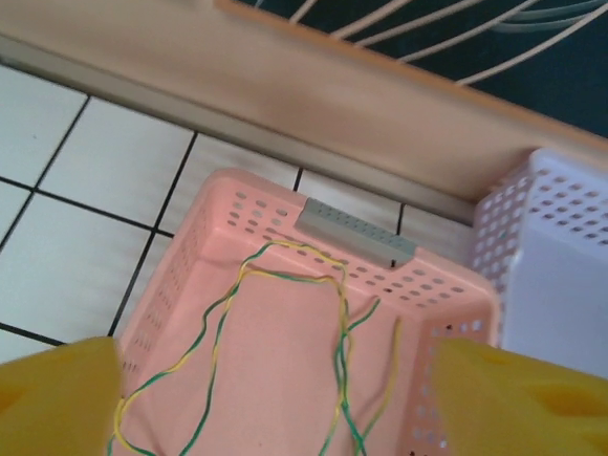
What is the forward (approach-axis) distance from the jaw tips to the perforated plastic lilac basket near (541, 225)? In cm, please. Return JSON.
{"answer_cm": 27.3}
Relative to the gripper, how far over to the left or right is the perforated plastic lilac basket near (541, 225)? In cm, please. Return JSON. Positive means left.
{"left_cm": -25.3}
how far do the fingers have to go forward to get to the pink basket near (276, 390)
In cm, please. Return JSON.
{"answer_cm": 13.9}
